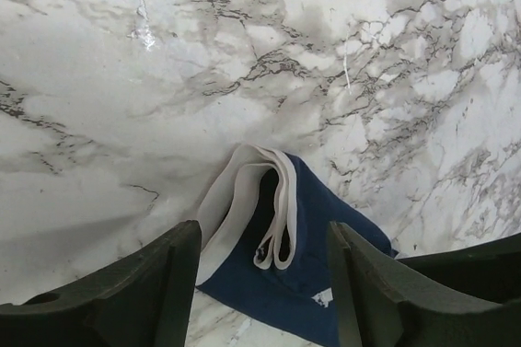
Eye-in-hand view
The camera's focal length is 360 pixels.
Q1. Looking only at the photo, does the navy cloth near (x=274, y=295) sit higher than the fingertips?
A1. No.

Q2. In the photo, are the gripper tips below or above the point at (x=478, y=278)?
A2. Above.

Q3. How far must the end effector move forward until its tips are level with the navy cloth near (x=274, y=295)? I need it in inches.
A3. Roughly 0.2 inches.

